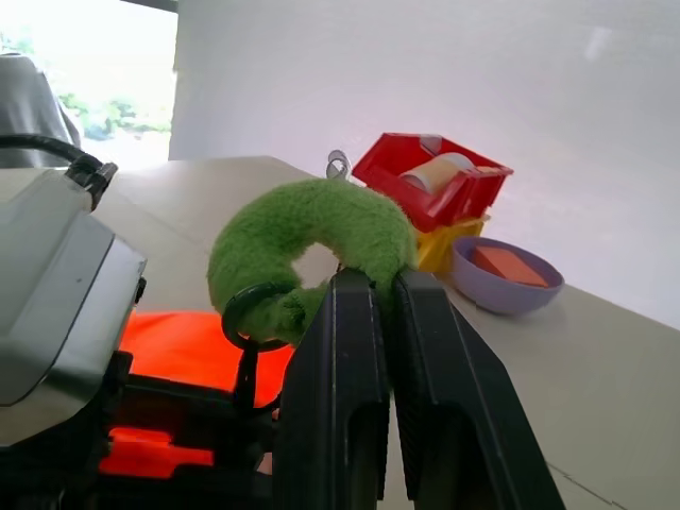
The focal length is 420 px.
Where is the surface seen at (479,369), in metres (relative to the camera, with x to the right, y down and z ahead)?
(0.022, 0.017, 0.063)

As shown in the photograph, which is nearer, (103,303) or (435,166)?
(103,303)

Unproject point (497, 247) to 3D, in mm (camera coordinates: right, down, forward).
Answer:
(218, -10, 560)

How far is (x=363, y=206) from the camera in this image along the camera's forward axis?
4.08 inches

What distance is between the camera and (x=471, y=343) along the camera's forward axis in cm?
6.7

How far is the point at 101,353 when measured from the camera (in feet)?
0.31

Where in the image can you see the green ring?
[309,230]

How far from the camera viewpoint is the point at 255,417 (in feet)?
0.49

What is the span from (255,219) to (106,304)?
0.04 metres

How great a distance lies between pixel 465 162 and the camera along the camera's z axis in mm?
539

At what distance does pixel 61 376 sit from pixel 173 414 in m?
0.06

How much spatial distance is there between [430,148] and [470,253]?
159 millimetres

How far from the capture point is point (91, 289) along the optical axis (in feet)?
0.32

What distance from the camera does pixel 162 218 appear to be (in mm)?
535

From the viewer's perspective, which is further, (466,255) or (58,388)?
(466,255)

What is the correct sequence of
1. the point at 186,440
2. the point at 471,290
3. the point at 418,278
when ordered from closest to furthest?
the point at 418,278, the point at 186,440, the point at 471,290

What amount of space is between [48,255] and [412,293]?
0.264 feet

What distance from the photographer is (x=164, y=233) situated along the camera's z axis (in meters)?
0.50
